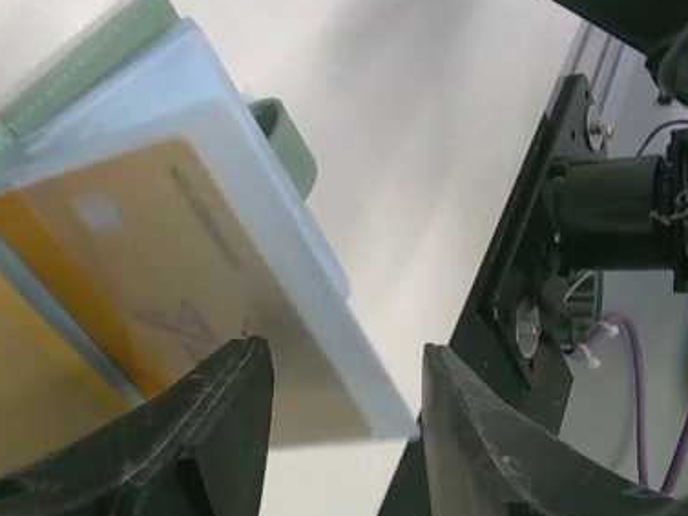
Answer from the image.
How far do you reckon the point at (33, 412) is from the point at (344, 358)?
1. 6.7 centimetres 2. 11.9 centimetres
1. 6.7 centimetres
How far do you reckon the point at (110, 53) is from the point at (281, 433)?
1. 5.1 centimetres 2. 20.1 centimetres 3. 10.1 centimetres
3. 10.1 centimetres
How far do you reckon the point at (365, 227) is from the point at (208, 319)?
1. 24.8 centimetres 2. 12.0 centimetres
2. 12.0 centimetres
